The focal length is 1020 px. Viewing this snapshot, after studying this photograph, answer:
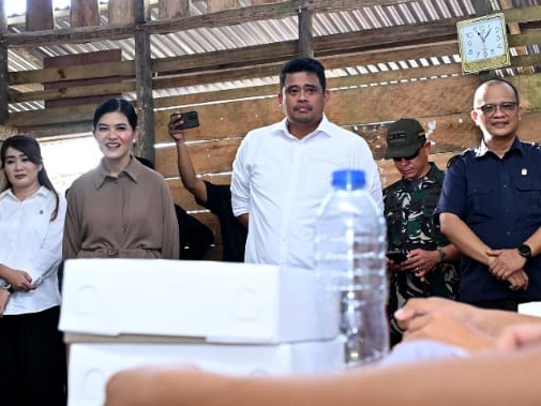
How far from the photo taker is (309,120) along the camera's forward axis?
516cm

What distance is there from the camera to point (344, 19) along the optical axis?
738cm

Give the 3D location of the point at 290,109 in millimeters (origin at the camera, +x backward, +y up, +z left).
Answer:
(-5133, 475, -104)

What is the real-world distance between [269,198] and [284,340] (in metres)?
3.79

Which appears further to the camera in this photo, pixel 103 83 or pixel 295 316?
pixel 103 83

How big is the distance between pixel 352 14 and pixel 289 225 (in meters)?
2.78

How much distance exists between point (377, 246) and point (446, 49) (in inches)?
185

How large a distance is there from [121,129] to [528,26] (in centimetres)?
257

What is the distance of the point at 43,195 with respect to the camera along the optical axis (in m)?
5.95

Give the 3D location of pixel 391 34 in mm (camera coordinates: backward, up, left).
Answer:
(-6381, 1071, -771)

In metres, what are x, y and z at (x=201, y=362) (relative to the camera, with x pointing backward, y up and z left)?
(-1.37, -0.21, 0.09)

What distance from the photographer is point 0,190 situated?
732 cm

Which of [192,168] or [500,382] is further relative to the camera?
[192,168]

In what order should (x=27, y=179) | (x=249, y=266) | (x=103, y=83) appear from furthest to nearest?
(x=103, y=83) > (x=27, y=179) > (x=249, y=266)

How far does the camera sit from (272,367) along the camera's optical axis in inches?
53.2

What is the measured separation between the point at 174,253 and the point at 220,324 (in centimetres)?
427

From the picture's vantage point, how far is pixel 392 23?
7.31 metres

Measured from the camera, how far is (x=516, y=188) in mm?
4768

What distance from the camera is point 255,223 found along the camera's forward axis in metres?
5.25

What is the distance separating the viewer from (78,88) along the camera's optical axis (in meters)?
7.20

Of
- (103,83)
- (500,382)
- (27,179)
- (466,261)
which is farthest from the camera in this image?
(103,83)

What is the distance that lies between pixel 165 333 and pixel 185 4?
5760 mm
